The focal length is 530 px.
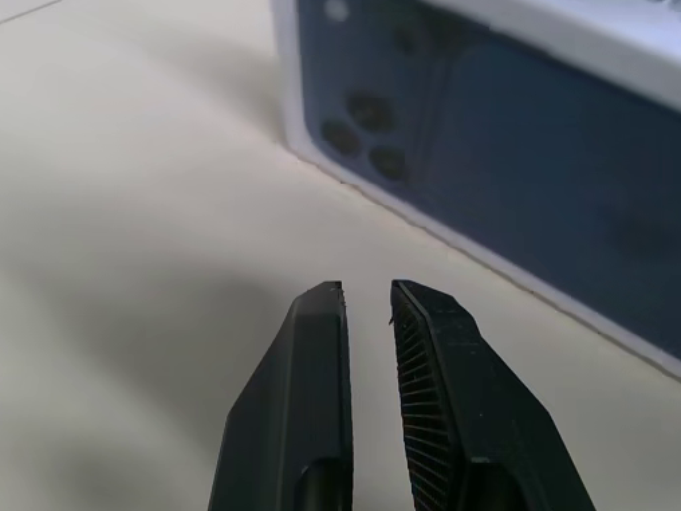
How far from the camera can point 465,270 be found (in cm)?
16.5

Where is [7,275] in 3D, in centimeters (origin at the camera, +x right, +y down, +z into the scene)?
(-9.5, 0.6, 14.5)

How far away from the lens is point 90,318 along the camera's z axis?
0.462ft

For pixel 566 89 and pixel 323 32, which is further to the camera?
pixel 323 32

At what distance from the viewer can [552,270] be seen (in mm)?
151

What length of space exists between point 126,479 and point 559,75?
0.421 feet

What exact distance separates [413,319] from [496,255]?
0.289ft

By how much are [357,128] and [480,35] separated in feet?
0.182

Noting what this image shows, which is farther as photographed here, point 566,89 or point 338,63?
point 338,63

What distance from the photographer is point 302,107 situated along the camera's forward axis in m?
0.170

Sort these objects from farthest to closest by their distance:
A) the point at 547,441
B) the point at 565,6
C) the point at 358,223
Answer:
the point at 358,223, the point at 565,6, the point at 547,441

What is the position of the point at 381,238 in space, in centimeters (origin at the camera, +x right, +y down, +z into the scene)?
(1.3, -0.6, 16.8)

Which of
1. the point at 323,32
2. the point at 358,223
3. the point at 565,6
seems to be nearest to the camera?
the point at 565,6

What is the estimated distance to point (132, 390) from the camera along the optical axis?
0.131m

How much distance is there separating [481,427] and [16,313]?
0.130 metres

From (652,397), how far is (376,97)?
114mm

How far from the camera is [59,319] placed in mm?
140

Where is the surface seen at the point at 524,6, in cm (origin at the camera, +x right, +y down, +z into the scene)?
(3.5, -4.8, 10.1)

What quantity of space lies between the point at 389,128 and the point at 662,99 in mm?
69

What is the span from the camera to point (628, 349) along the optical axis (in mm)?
156

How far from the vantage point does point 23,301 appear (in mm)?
141

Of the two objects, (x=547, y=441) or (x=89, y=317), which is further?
(x=89, y=317)

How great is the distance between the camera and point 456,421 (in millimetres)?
63
